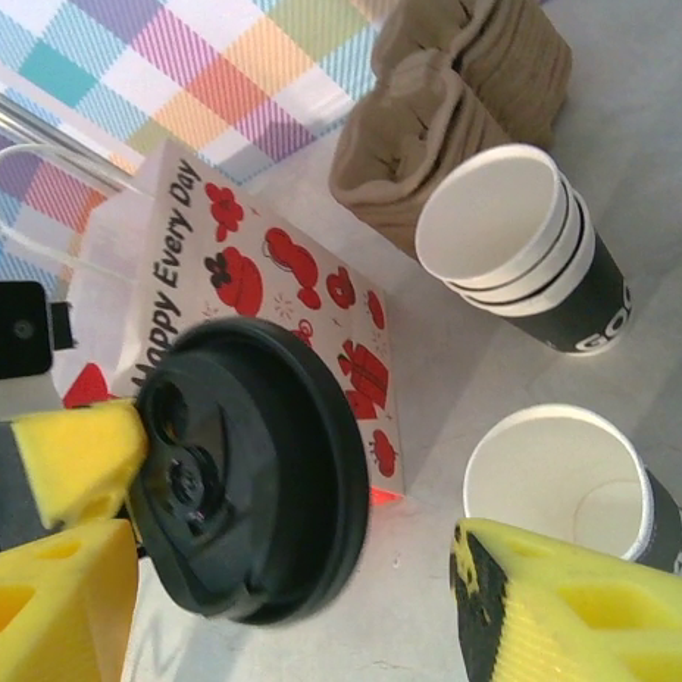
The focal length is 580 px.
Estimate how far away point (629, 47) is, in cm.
47.7
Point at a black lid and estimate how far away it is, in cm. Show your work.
Pixel: (246, 469)
Opposite edges: (238, 620), (264, 321)
Size in the image = √((264 - 238)² + (620 - 321)²) = 300 px
Actual size ≈ 7.8 cm
Distance from the camera = focal length × actual size / size in the image = 580 × 7.8 / 300 = 15.1 cm
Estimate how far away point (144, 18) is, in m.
0.705
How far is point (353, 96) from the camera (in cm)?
75.5
